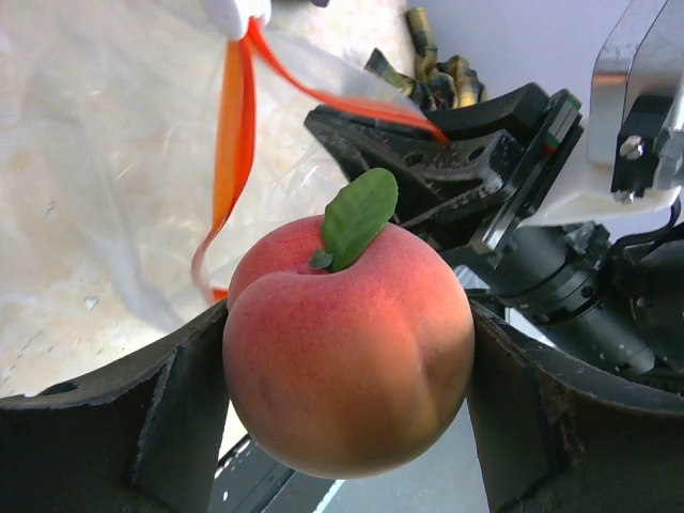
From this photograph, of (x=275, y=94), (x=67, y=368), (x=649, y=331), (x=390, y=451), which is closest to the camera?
(x=390, y=451)

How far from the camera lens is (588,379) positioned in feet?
0.260

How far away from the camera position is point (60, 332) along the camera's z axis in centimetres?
26.1

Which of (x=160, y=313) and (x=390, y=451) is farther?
(x=160, y=313)

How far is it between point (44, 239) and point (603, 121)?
29.8 centimetres

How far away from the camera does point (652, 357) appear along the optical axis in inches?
7.64

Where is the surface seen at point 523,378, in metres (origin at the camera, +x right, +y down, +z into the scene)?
(0.038, 0.027, 0.090)

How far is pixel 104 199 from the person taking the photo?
0.940 feet

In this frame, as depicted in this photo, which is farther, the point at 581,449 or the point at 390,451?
the point at 390,451

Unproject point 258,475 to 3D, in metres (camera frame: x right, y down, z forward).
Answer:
(-0.080, 0.194, 0.370)

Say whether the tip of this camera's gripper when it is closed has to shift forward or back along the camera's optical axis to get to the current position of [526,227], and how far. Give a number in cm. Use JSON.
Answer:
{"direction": "forward", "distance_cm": 2.9}

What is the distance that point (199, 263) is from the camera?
0.332m

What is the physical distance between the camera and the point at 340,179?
0.492 m

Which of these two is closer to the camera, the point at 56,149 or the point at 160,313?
the point at 56,149

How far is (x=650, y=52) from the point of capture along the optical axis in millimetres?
106

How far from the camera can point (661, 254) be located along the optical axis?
168mm

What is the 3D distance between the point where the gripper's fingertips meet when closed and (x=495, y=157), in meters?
0.077

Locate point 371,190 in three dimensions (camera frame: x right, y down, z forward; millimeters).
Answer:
(7, -18, 116)

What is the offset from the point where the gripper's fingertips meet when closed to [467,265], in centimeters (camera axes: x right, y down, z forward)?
(5.4, -1.5, 4.3)

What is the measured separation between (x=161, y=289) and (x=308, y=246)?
0.239m

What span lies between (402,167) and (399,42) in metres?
0.523

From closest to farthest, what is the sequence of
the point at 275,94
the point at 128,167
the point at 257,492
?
the point at 128,167
the point at 257,492
the point at 275,94

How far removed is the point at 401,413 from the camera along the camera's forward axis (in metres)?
0.098

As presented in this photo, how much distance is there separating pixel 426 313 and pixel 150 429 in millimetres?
66

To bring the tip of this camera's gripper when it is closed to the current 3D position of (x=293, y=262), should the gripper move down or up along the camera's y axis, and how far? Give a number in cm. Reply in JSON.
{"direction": "up", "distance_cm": 1.8}

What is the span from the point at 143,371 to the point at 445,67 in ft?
2.229
